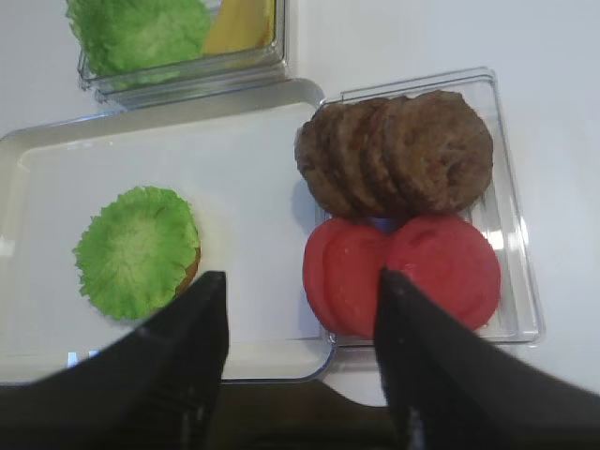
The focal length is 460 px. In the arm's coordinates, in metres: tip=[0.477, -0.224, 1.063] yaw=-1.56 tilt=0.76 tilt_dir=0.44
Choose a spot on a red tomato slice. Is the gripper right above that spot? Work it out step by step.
Red tomato slice: at (313, 272)
Where the gripper would land: (417, 335)
Offset right in the image ≈ -0.055 m
Offset up in the image ≈ 0.038 m
Image right, in the arm's axes = (cos(yaw), sin(yaw)) = (cos(-1.56), sin(-1.56)) = (0.011, -1.000)
Image up, in the arm's axes = (-sin(yaw), cos(yaw)) = (1.000, 0.011)
Move = offset right × image right + offset up × image up = -0.055 × (0.011, -1.000) + 0.038 × (1.000, 0.011) = (0.037, 0.055) m
Goal = tip + move = (0.477, -0.224) + (0.037, 0.055) = (0.514, -0.169) m
Length of the move = √(0.037² + 0.055²) = 0.066 m
Lined up (within 0.02 m)? 0.066 ≥ 0.02, so no
